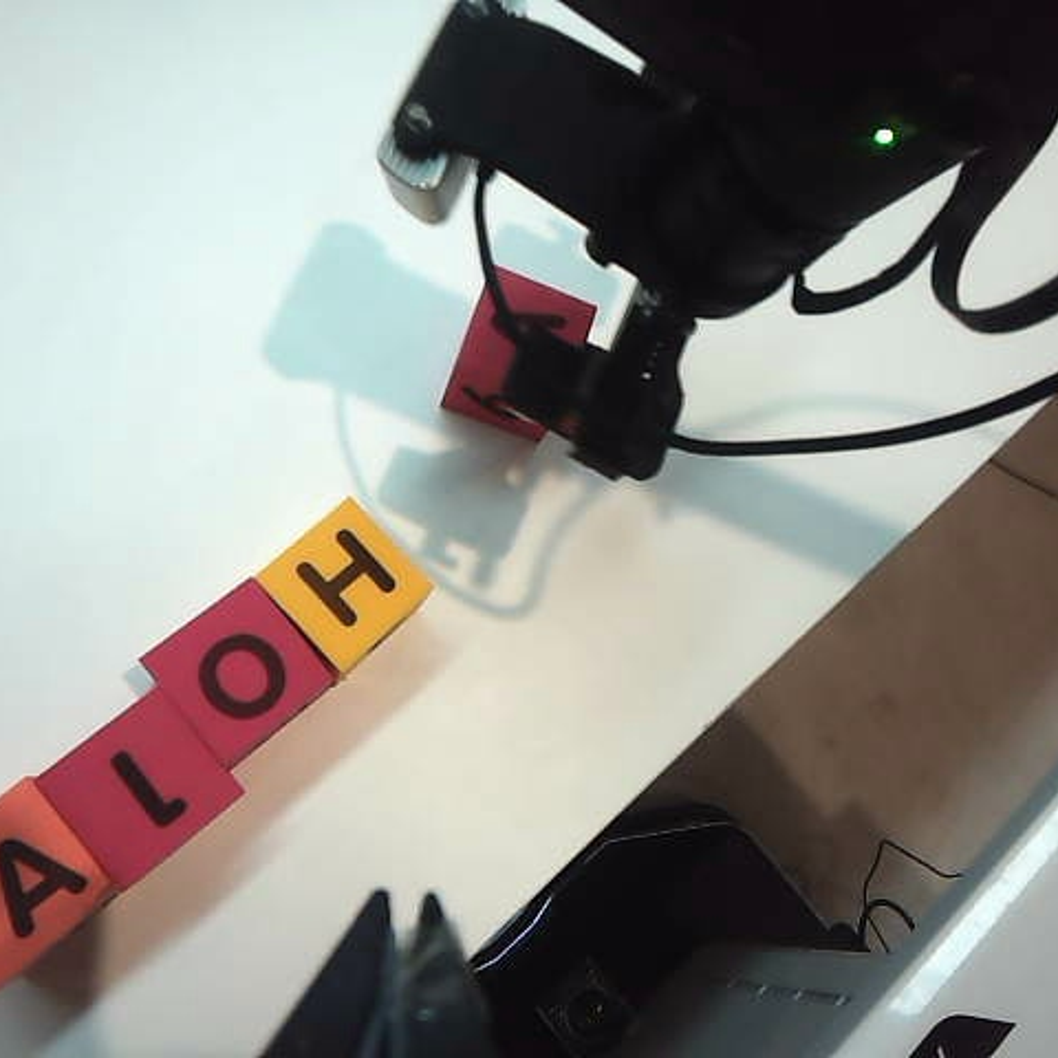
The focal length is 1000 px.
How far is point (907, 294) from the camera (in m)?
0.54
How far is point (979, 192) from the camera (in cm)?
25.7
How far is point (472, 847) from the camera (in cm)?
42.7
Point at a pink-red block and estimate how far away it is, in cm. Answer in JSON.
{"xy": [139, 783], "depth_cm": 36.1}
